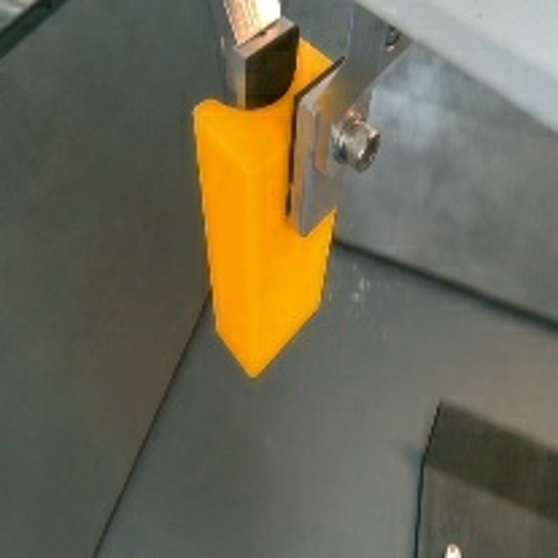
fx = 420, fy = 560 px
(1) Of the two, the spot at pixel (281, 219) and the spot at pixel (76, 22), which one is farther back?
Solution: The spot at pixel (76, 22) sits farther back.
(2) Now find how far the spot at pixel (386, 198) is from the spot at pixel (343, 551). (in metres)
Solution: It comes to 0.244m.
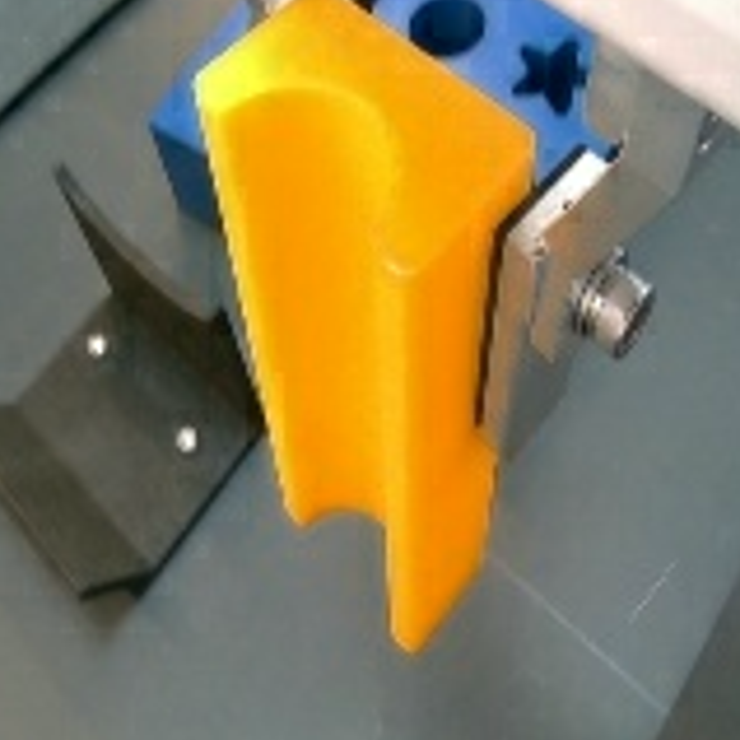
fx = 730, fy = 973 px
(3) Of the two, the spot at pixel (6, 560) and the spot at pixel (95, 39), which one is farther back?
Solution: The spot at pixel (95, 39) sits farther back.
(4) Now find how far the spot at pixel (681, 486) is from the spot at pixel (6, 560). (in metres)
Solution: It comes to 0.323m.
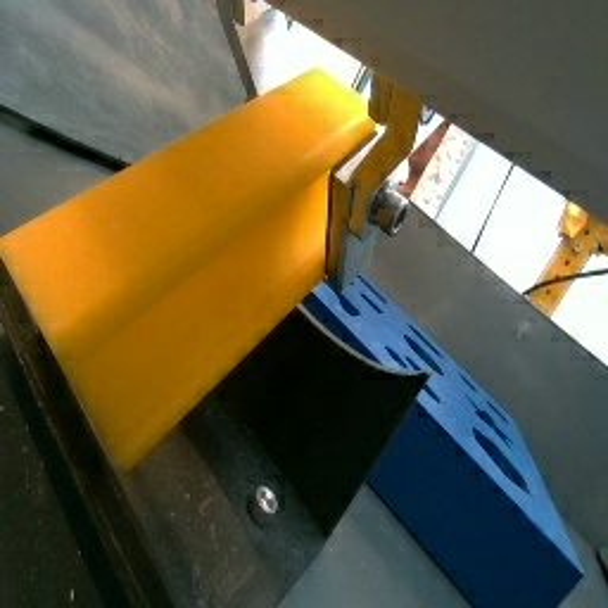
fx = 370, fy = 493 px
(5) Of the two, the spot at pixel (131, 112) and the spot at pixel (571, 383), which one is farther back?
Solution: The spot at pixel (571, 383) sits farther back.
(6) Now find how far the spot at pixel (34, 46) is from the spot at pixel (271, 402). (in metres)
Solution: It comes to 0.269m.
